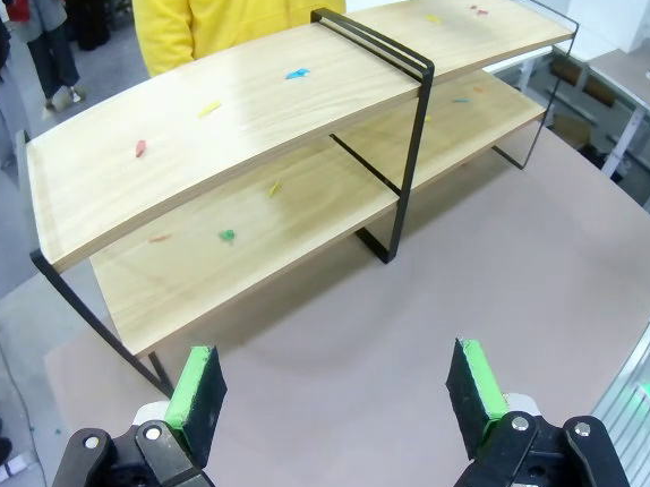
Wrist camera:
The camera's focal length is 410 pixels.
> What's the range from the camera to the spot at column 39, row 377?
52.8 inches.
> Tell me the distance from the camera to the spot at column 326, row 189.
22.1 inches.
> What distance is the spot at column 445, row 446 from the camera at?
19.8 inches.
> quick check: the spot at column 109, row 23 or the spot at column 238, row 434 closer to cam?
The spot at column 238, row 434.
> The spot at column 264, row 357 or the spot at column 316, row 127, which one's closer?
The spot at column 316, row 127.
